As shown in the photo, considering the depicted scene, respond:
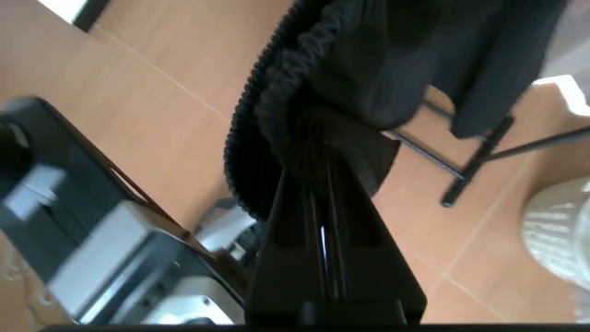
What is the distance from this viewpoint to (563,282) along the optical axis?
3.320 feet

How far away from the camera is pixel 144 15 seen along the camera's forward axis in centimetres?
142.9

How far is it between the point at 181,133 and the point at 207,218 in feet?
1.300

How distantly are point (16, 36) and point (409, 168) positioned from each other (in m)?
2.002

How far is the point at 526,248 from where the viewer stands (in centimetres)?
103.8

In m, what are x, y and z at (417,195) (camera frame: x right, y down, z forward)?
(0.464, 0.118, 1.129)

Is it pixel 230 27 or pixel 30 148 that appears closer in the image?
pixel 30 148

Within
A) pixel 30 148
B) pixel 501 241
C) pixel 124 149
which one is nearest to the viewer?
pixel 30 148

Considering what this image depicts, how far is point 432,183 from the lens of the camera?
1124 millimetres

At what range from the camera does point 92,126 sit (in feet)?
4.544

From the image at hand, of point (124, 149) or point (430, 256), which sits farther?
point (124, 149)

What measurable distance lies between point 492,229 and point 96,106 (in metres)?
1.739

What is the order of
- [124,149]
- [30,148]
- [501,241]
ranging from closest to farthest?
[30,148] → [501,241] → [124,149]

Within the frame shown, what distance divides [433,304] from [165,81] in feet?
4.682

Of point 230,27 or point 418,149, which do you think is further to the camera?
point 230,27

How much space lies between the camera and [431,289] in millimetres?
1087

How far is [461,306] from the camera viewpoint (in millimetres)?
1063

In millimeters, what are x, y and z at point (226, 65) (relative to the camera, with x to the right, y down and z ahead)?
(-294, -433, 1322)

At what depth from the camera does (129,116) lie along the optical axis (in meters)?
1.363

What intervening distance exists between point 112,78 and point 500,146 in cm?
167.1

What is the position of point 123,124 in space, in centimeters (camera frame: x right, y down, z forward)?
(-76.9, -18.4, 136.1)

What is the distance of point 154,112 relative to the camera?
4.416 ft

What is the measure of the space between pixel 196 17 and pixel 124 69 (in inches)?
16.41
